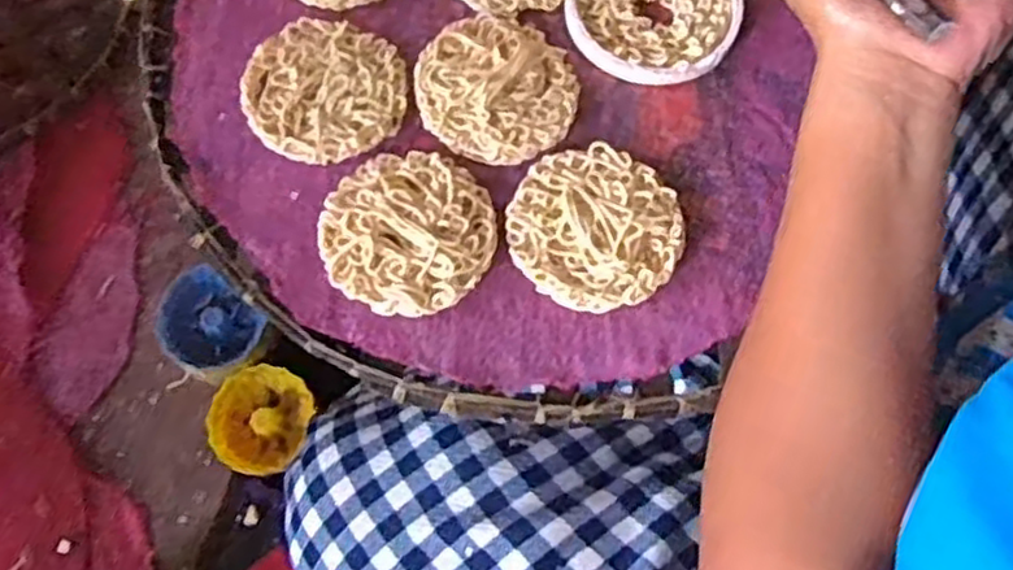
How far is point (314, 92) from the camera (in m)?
0.41
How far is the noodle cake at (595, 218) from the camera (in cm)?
38.8
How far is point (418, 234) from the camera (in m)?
0.38
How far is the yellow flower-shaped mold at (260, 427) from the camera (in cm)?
53.2
